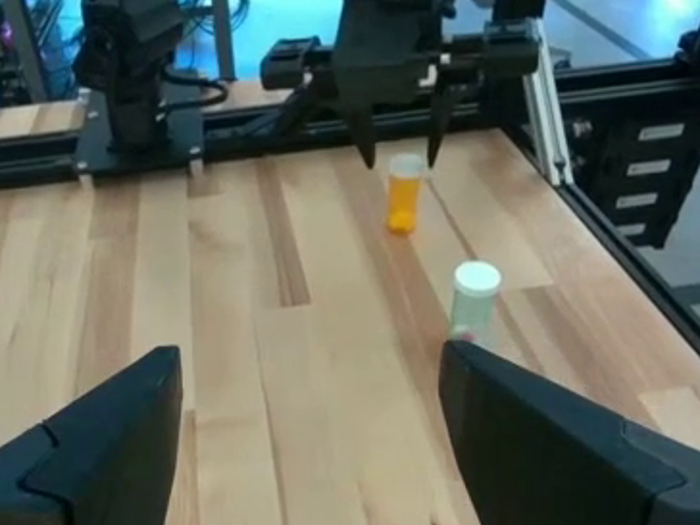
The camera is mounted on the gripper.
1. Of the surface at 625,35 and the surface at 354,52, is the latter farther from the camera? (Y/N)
N
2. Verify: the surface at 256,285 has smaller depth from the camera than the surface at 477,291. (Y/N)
N
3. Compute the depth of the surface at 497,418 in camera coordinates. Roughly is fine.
approximately 9 cm
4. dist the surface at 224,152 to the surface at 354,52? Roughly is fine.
approximately 27 cm
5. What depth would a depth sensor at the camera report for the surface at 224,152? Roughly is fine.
approximately 61 cm
